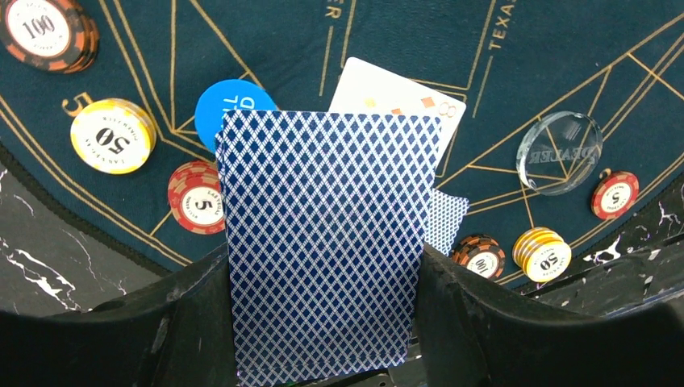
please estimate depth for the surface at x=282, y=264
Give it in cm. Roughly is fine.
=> 11
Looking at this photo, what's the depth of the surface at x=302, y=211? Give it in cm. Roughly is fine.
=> 11
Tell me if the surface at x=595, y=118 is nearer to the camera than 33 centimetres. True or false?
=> True
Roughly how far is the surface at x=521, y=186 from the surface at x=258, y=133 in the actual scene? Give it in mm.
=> 241
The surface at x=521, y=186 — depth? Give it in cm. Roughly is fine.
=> 27
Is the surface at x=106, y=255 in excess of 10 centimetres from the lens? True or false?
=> True
